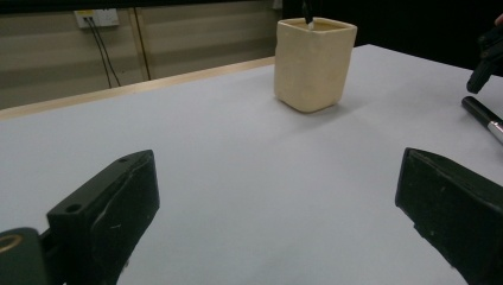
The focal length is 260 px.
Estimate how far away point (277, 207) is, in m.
0.220
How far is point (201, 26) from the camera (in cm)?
152.5
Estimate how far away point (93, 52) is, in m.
1.233
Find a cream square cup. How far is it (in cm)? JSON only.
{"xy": [313, 51], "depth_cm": 30.2}
